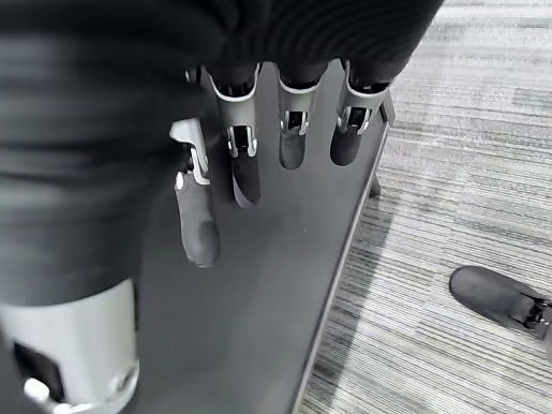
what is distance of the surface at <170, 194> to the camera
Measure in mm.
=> About 139 millimeters.
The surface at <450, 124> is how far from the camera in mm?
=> I'd estimate 579 millimeters.
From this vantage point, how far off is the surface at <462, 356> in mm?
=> About 501 millimeters from the camera.
